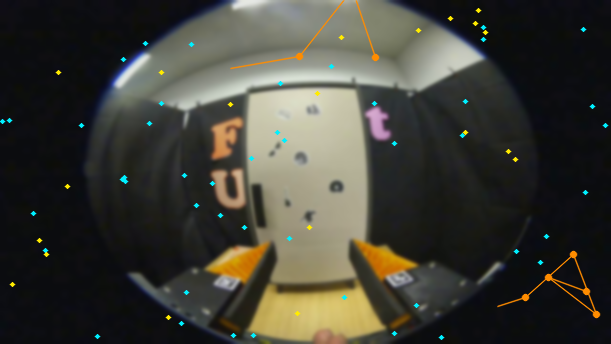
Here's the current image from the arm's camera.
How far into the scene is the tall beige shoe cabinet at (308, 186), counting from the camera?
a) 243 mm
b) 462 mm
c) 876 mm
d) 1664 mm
a
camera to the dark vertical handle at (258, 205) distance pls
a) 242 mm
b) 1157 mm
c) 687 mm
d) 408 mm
a
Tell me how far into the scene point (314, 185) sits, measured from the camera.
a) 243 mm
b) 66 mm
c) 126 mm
a
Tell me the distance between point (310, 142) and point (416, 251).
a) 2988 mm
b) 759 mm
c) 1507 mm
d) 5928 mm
b
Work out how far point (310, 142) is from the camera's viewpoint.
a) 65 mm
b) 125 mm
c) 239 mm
c
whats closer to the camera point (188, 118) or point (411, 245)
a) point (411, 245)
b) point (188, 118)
b
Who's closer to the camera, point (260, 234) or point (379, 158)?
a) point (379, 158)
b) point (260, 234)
b
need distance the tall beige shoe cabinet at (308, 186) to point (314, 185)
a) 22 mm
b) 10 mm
b
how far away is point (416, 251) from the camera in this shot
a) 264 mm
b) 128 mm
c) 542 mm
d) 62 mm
c
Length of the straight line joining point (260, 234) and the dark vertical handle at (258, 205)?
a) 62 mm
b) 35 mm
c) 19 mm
a
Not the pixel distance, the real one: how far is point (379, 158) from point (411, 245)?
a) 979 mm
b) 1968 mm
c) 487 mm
c
